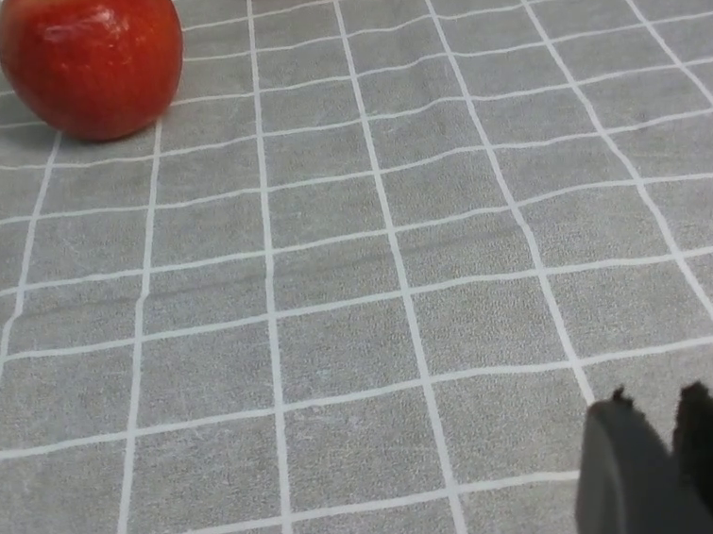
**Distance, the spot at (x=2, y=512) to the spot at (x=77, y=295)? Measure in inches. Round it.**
around 4 in

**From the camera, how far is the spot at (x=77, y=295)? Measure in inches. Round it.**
around 13 in

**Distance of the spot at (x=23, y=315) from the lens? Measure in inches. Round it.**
around 12 in

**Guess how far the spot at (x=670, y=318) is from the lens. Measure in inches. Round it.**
around 11 in

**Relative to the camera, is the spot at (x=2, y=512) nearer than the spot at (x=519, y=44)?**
yep

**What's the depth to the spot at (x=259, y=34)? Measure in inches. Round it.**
around 18 in

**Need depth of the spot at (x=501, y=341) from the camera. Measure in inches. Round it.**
around 11 in

